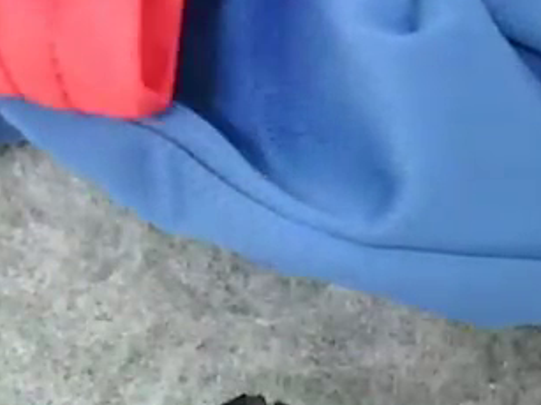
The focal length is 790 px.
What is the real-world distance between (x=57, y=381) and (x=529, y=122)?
85mm

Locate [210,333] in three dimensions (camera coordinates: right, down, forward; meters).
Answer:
(-0.010, 0.023, 0.137)

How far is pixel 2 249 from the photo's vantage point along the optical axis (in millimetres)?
135

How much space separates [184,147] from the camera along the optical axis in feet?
0.360

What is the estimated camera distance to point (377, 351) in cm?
14.0

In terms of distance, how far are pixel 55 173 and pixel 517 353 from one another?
0.290 ft

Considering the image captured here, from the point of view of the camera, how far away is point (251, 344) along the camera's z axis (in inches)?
5.40

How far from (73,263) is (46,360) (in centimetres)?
1.7

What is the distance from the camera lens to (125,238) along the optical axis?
0.138 m

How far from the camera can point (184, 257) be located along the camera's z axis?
138mm

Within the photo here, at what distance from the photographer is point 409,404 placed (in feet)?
0.456

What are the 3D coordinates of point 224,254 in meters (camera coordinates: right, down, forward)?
(-0.008, 0.009, 0.140)

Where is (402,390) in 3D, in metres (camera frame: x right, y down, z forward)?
(0.024, 0.034, 0.139)

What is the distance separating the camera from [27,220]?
13.6 cm

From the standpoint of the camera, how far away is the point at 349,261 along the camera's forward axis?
106 mm
